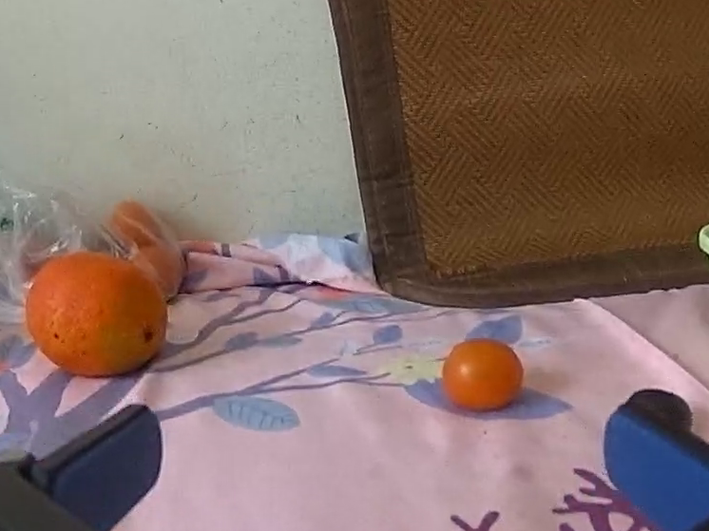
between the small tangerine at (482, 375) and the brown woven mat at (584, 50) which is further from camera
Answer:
The brown woven mat.
